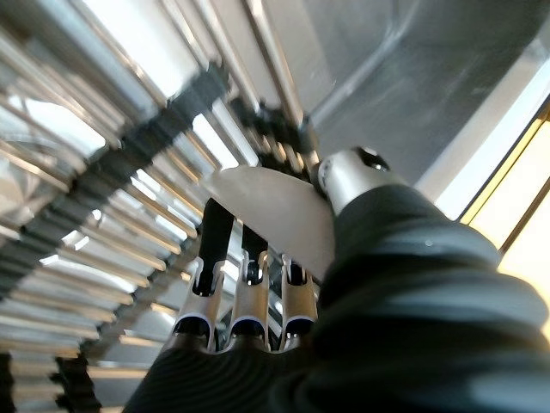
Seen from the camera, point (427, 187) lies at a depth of 11.5 in.
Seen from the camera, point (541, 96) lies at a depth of 13.5 in.
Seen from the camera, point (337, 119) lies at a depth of 15.7 in.
